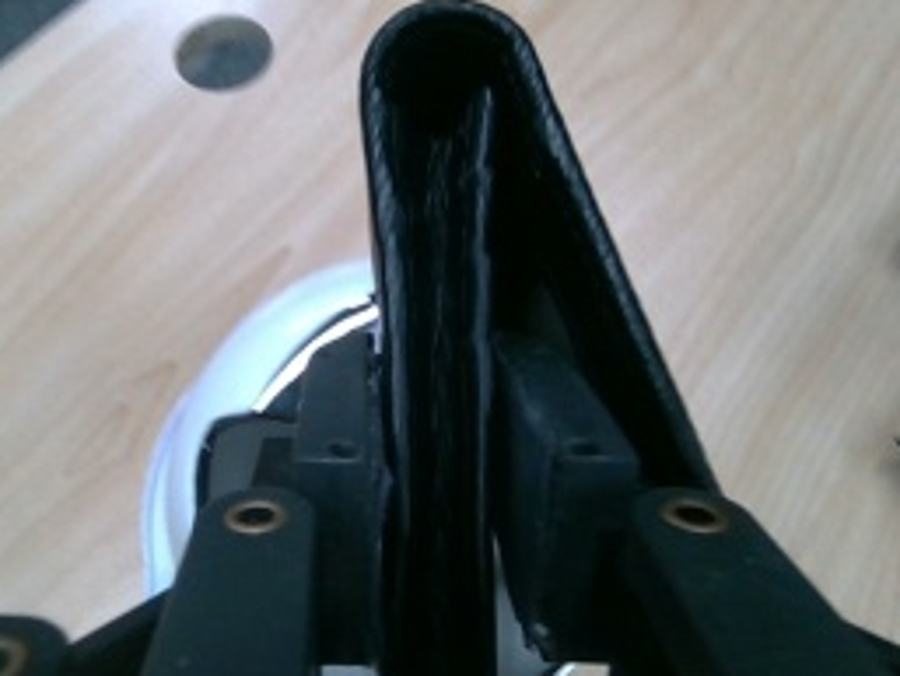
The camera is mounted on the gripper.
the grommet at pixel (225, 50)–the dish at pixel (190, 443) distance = 25.7 cm
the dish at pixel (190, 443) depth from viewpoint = 19.1 cm
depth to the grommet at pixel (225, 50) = 37.9 cm
